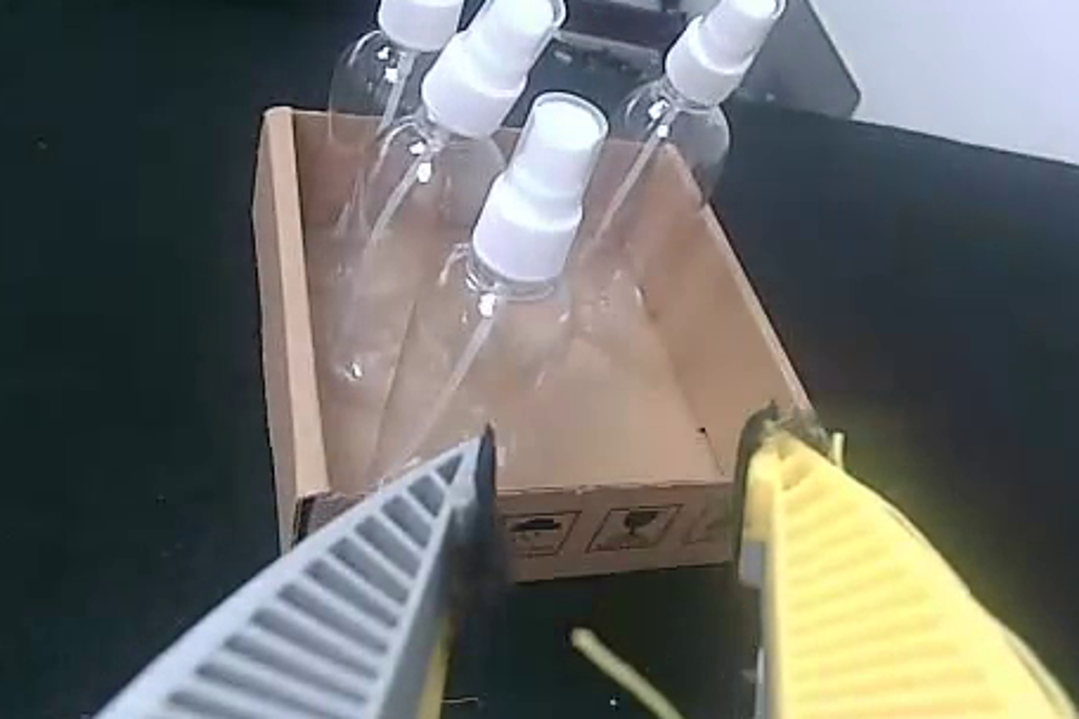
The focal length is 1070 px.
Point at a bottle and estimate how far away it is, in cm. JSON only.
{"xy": [490, 325], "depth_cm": 27.1}
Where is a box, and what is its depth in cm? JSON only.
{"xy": [625, 495], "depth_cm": 29.5}
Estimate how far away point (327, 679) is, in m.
0.090
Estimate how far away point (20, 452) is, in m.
0.305
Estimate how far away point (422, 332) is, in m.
0.284
